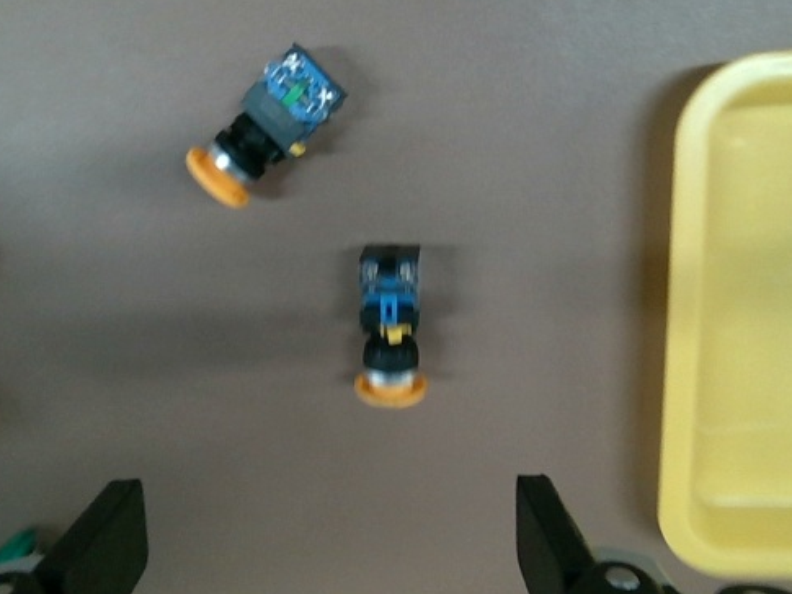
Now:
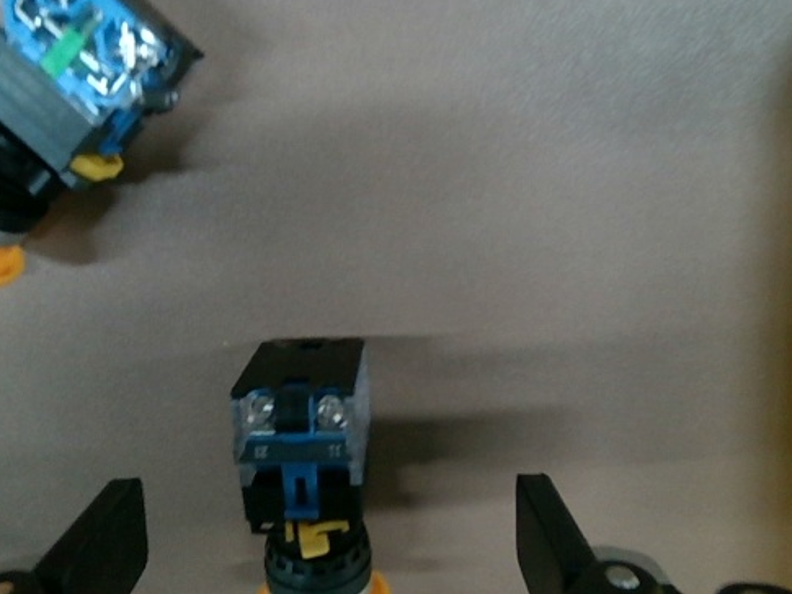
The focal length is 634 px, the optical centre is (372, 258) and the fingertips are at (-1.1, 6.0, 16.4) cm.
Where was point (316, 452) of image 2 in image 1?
[398, 290]
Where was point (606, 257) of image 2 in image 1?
[545, 207]
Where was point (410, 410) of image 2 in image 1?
[441, 287]
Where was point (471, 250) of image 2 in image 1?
[476, 201]
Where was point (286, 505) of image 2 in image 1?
[381, 318]
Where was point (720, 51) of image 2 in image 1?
[606, 105]
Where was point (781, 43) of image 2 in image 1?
[636, 102]
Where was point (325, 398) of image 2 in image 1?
[403, 264]
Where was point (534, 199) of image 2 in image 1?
[510, 176]
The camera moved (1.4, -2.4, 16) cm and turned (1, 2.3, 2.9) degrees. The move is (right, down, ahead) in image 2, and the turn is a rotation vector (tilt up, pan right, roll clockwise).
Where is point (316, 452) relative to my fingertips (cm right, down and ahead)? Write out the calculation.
In image 1: (398, 290)
Lens distortion: small
Without the rotation = (398, 290) rotated by (-1, -2.3, -2.9) degrees = (374, 300)
Shift in y = 300 - 452 = -152 px
Pixels from centre = 300 - 258 = 42 px
Depth = (focal length × move down - pixels from centre × move ahead) / shift = (634 × (-2.4) - 42 × 16) / (-152) = (-1521.6 - 672) / (-152) = -2193.6 / (-152) = 14.4 cm
Right of the camera = (x - centre x) × depth / focal length = (316 - 372) × 14.4 / 634 = -1.3 cm
Down from the camera = (y - centre y) × depth / focal length = (452 - 258) × 14.4 / 634 = 4.4 cm
From the fingertips = (right, down, depth) - fingertips = (-1.3, 4.4, 14.4) - (-1.1, 6.0, 16.4) = (-0.2, -1.6, -2.0) cm
Between the fingers? maybe
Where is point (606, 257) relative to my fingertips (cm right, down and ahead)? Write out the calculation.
In image 1: (545, 207)
Lens distortion: small
Without the rotation = (545, 207) rotated by (-1, -2.3, -2.9) degrees = (515, 211)
Shift in x = 515 - 606 = -91 px
Pixels from centre = 515 - 372 = 143 px
Depth = (focal length × move right - pixels from centre × move ahead) / shift = (634 × 1.4 - 143 × 16) / (-91) = (887.6 - 2288) / (-91) = -1400.4 / (-91) = 15.4 cm
Right of the camera = (x - centre x) × depth / focal length = (606 - 372) × 15.4 / 634 = 5.7 cm
Down from the camera = (y - centre y) × depth / focal length = (257 - 258) × 15.4 / 634 = 0.0 cm
From the fingertips = (right, down, depth) - fingertips = (5.7, 0.0, 15.4) - (-1.1, 6.0, 16.4) = (6.8, -6.0, -1.0) cm
Between the fingers? no
